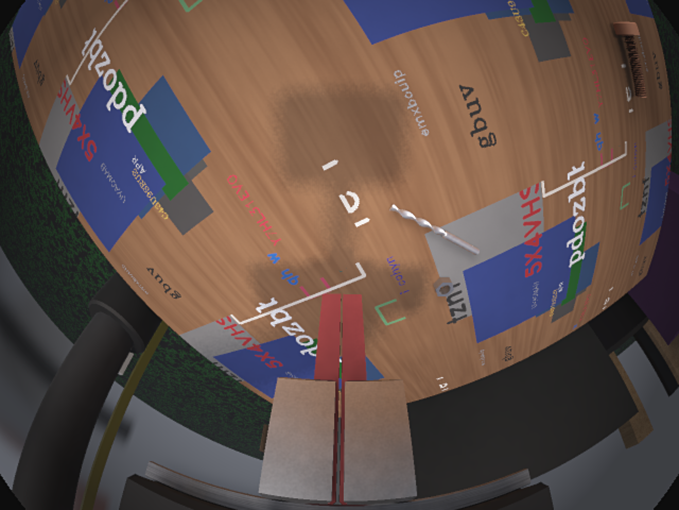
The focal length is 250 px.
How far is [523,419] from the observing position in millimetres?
344

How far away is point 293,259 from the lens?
16.3cm

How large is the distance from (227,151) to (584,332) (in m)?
0.743

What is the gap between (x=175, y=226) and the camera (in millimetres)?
150

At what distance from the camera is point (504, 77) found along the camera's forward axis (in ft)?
0.306

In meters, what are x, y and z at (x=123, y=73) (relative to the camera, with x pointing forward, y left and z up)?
(0.087, 0.138, 0.115)

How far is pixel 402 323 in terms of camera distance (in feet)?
0.644

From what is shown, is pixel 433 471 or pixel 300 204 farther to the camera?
pixel 433 471

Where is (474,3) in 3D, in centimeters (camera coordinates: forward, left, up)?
(7.1, -7.2, 13.3)

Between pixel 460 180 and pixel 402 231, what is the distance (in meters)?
0.047

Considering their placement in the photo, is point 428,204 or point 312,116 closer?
point 312,116

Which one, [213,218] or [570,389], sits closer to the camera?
[213,218]

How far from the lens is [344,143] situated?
122mm

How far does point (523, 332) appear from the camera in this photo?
21.1 centimetres

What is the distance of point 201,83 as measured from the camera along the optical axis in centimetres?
10.0

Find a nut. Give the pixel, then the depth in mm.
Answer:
[444,289], 173 mm

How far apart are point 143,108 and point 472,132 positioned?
7.72 inches

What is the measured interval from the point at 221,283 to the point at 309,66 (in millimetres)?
157
